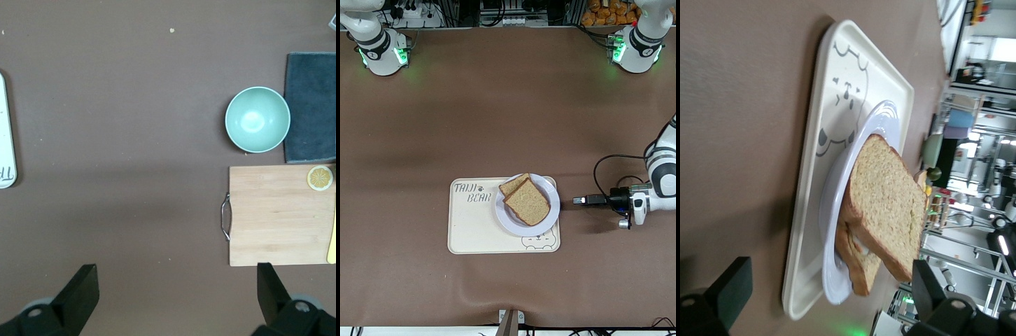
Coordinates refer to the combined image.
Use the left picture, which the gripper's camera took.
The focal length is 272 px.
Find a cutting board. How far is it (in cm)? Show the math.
Location: (296, 213)
Endpoints: (299, 165), (301, 264)
Size in the image = sqrt((301 - 299)**2 + (264 - 165)**2) = 99 px
Real size ~ 23.5 cm
Distance = focal length * real size / size in the image = 272 * 23.5 / 99 = 64.6 cm
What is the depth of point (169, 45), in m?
0.579
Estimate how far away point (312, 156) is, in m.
0.610
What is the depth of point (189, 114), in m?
0.600
